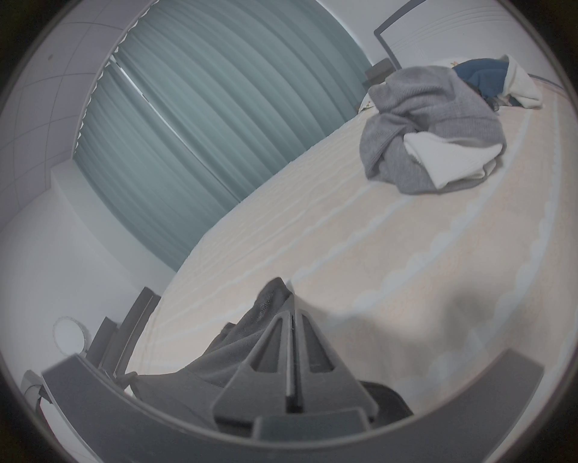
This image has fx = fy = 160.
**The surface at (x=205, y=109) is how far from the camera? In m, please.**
Close to 1.005 m.

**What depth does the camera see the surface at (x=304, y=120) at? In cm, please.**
The surface at (x=304, y=120) sits about 109.7 cm away.

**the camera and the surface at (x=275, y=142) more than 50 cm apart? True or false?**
true

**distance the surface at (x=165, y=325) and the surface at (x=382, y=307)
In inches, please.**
Somewhere around 25.5 in.

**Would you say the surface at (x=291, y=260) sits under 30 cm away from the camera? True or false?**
true

